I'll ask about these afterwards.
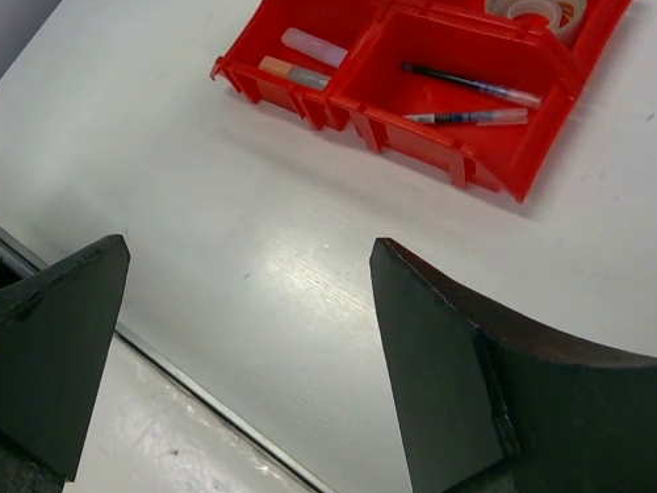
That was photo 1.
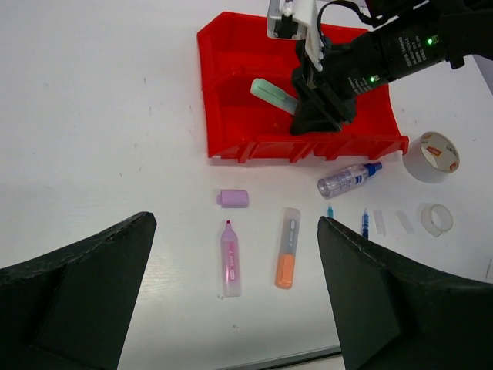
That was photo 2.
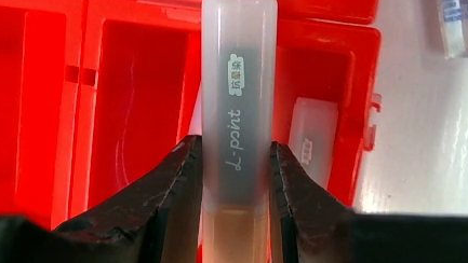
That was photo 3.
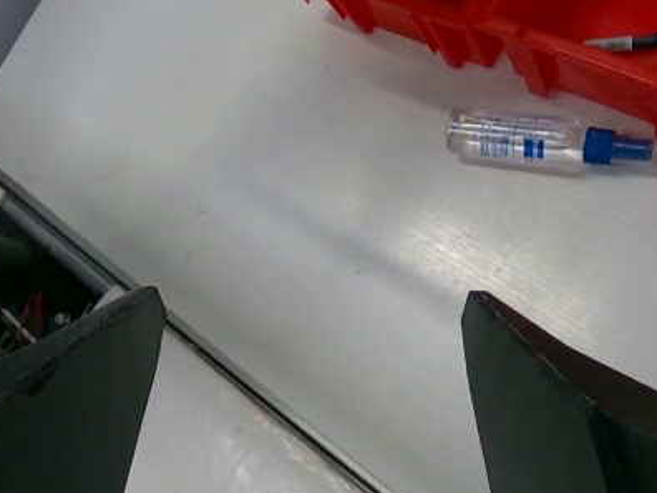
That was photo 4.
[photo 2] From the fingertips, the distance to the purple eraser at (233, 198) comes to 290mm.
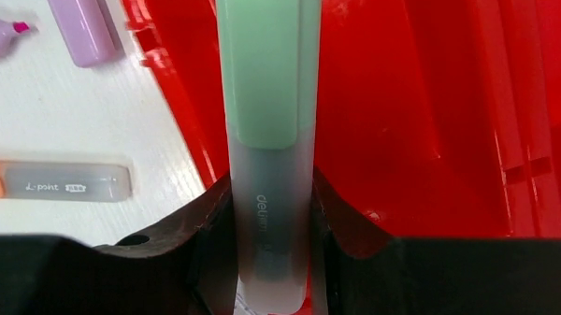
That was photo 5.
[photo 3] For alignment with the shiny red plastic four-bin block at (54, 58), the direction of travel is left.
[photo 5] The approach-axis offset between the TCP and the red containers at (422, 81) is 64mm.
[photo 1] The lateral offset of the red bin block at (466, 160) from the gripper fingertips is 167mm right.
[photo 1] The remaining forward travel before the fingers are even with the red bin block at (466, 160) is 201mm.
